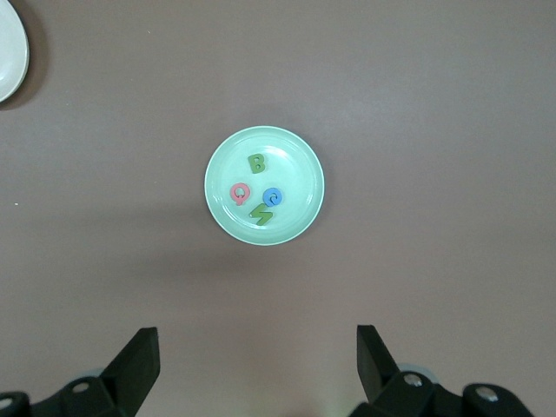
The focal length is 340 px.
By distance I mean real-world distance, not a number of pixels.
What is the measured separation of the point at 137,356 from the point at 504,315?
68.9 cm

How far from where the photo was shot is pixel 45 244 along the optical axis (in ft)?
1.986

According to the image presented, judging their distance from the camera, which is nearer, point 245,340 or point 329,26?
point 329,26

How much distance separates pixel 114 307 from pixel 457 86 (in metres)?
0.718

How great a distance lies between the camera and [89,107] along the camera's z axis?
565mm

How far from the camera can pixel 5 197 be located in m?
0.593

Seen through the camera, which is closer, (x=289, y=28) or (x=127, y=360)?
(x=127, y=360)

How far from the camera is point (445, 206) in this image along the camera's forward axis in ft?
1.910

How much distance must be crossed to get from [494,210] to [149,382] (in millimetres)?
621

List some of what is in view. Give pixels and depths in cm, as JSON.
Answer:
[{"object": "mint plate", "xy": [295, 156], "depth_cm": 56.7}]

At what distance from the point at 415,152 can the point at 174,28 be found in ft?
1.474

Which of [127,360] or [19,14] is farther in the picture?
[19,14]

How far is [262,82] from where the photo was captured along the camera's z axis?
21.83 inches

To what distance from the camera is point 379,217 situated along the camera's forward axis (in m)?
0.588

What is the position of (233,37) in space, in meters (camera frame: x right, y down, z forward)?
(-0.076, -0.280, 0.544)

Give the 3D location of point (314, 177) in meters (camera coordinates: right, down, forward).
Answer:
(0.057, -0.054, 0.566)

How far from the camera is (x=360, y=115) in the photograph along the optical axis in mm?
560

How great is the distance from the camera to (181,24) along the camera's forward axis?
54.1cm
